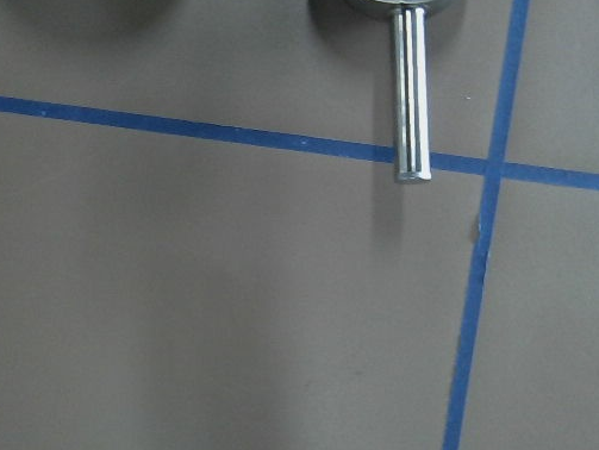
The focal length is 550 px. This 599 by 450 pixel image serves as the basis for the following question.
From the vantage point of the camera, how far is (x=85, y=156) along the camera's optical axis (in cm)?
34.8

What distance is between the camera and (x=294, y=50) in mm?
344

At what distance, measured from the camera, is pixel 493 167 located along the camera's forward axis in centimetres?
34.6

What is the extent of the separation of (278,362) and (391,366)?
7.1 cm

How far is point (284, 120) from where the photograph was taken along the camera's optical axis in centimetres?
34.6

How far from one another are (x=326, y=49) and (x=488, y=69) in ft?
0.330

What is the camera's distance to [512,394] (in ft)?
1.151

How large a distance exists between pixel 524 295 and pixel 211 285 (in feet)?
0.640

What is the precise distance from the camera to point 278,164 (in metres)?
0.347

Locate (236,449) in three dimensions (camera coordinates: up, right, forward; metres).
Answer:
(-0.143, -0.040, 0.354)

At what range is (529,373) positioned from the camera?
1.150ft

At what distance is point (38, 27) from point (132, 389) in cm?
24.2

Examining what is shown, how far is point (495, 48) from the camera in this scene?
0.344m

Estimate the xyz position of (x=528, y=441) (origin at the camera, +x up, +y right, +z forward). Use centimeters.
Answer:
(-13.4, 14.1, 35.2)

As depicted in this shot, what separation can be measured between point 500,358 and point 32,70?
1.144ft

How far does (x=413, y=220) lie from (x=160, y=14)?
20.7 centimetres

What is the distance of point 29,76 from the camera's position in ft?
1.135

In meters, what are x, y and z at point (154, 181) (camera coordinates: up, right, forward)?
(0.028, -0.093, 0.348)
